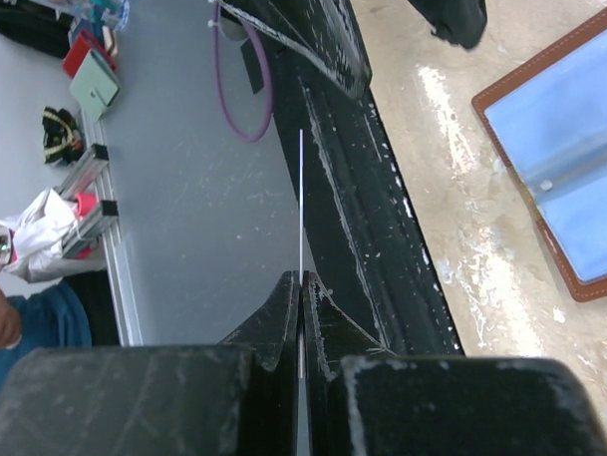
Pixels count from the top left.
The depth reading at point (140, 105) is 0.62 meters.
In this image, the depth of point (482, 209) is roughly 0.29 meters.
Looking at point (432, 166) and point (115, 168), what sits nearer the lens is point (432, 166).
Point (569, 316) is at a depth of 0.25 meters.
